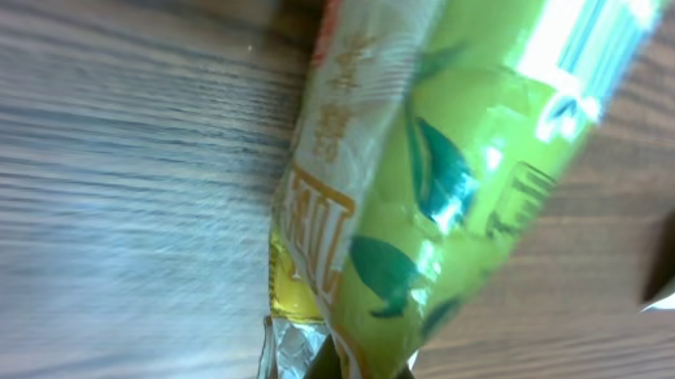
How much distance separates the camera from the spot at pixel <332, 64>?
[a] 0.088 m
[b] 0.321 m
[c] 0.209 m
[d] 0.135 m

[a]

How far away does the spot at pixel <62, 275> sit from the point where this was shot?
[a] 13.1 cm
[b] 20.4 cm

[a]

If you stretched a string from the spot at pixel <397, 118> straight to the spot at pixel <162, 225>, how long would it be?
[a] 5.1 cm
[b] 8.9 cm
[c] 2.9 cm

[b]

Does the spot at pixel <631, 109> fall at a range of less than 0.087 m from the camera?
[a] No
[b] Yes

[a]

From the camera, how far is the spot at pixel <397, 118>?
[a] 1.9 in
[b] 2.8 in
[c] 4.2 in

[b]

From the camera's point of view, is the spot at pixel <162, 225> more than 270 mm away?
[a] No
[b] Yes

[a]

